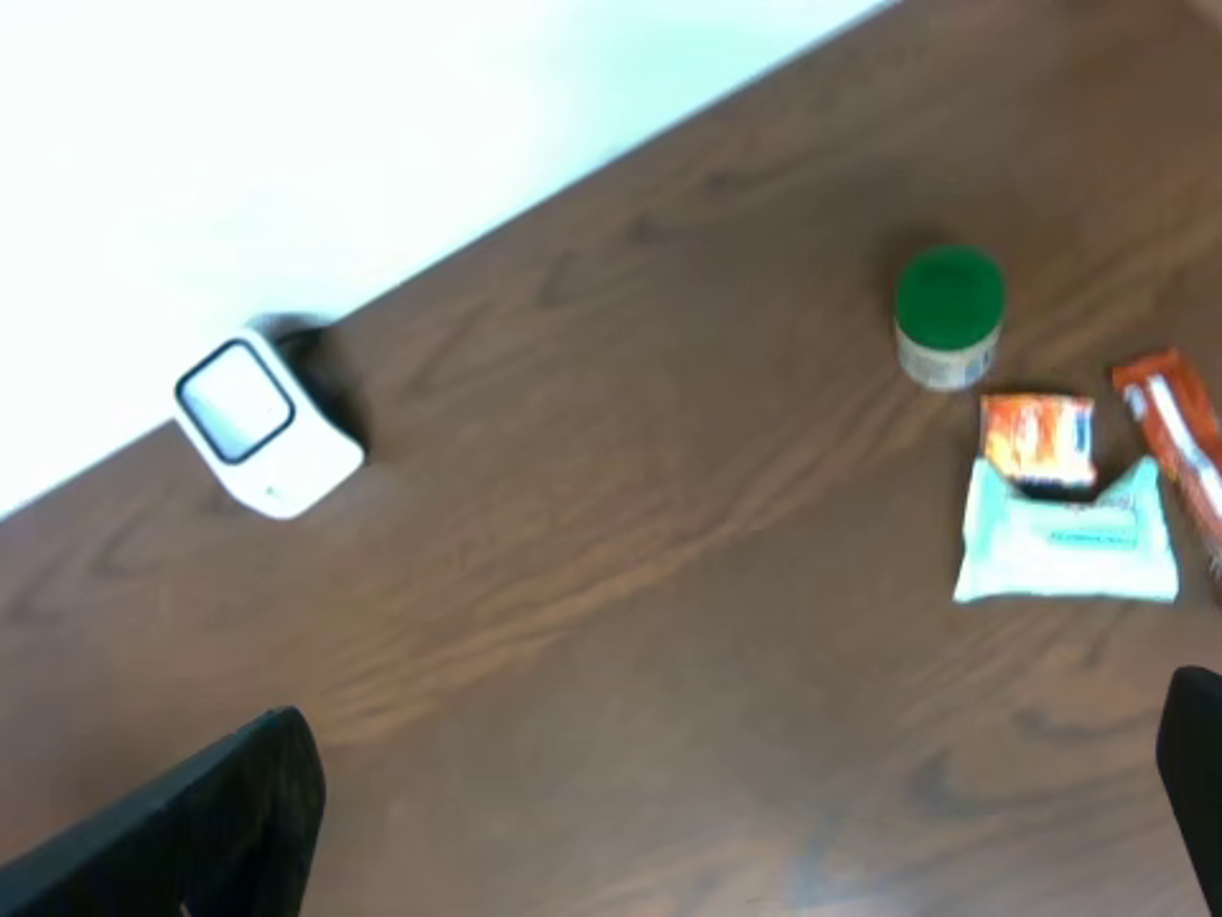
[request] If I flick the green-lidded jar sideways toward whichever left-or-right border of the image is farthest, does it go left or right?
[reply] left
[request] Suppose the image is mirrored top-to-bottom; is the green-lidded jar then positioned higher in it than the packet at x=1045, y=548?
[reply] no
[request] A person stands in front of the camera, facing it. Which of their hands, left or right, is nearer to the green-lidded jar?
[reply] left
